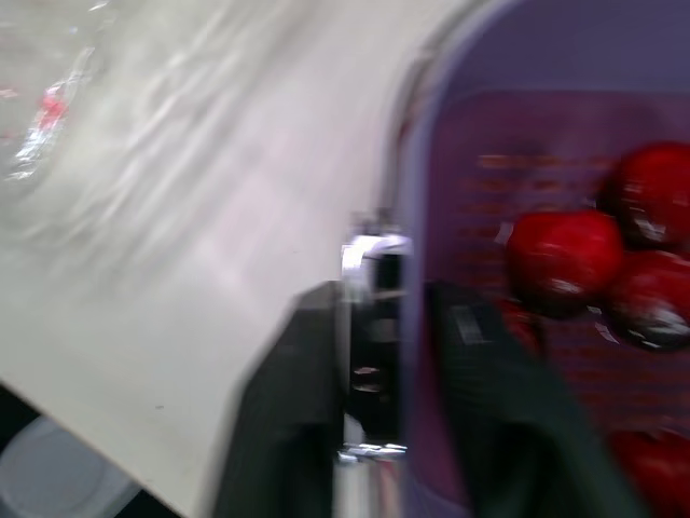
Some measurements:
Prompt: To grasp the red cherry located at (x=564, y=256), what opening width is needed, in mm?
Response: roughly 28 mm

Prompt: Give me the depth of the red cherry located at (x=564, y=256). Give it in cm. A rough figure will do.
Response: roughly 10 cm

